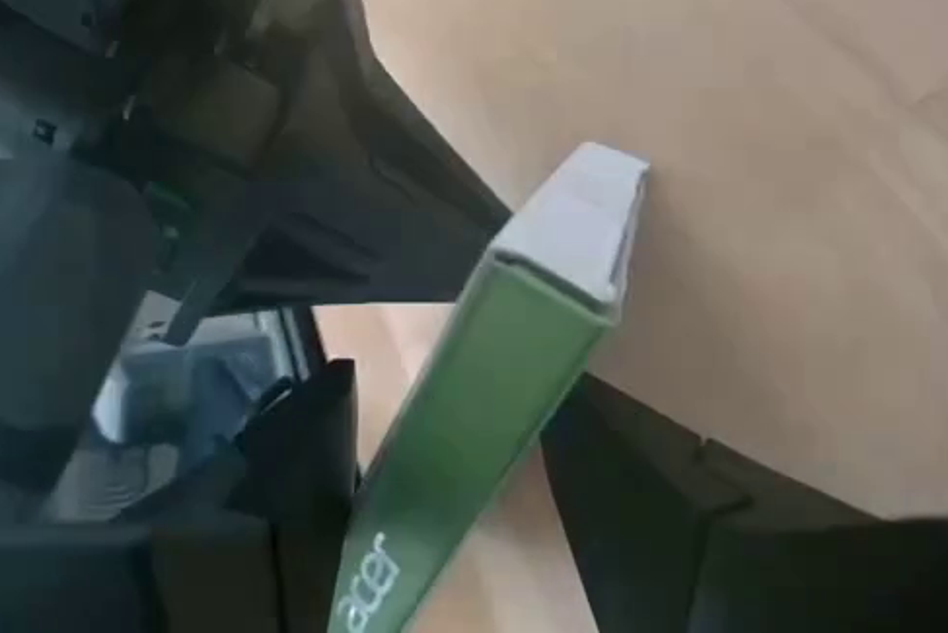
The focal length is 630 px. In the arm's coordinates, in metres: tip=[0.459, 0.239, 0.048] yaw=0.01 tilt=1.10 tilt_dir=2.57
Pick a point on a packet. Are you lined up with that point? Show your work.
Packet: pixel (509, 361)
Spot straight below the gripper: (640, 388)
Offset right in the image: about 0.036 m, ignoring height (the point only appears left of the landing spot because of the viewpoint)
Offset up in the image: about 0.004 m
Image right, in the arm's axes = (cos(yaw), sin(yaw)) = (cos(0.01), sin(0.01)) = (1.000, 0.010)
Image up, in the arm's axes = (-sin(yaw), cos(yaw)) = (-0.010, 1.000)
Move = offset right * image right + offset up * image up = 0.036 * (1.000, 0.010) + 0.004 * (-0.010, 1.000) = (0.036, 0.004) m
Target = tip + move = (0.459, 0.239) + (0.036, 0.004) = (0.495, 0.243) m
Distance to move = sqrt(0.036^2 + 0.004^2) = 0.036 m
Lined up (within 0.02 m)? 0.036 >= 0.02, so no
